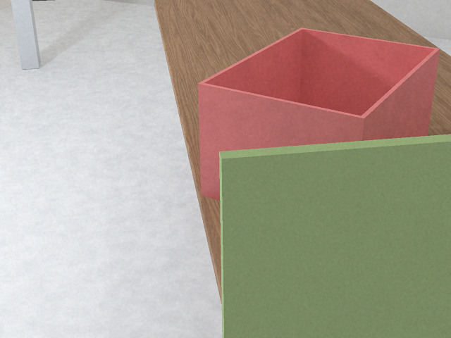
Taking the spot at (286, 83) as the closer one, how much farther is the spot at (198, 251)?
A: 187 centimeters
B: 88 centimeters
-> B
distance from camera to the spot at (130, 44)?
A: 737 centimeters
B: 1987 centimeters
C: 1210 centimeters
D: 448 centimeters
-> D
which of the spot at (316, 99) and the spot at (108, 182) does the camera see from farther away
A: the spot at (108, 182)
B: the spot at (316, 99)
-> A
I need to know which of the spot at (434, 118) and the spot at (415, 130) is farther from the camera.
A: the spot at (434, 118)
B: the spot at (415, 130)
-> A
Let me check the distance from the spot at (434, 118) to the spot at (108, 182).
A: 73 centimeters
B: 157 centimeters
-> B
